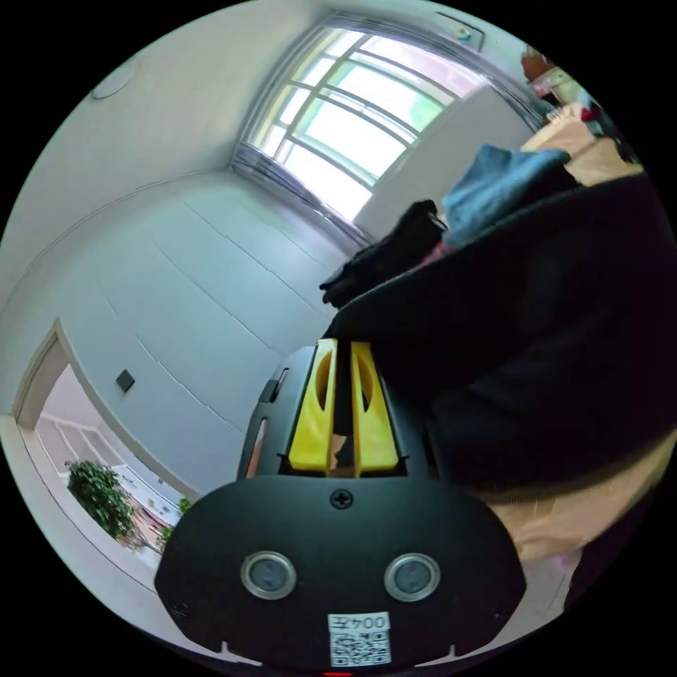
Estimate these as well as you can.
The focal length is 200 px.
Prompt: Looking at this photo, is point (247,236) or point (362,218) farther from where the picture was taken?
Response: Point (362,218)

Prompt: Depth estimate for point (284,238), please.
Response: Approx. 2.39 meters

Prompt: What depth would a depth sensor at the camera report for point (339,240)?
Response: Approx. 2.93 meters

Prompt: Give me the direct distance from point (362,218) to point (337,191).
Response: Approx. 0.60 meters

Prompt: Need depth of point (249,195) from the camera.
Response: Approx. 2.36 meters

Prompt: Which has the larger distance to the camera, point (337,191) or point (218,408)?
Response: Point (337,191)

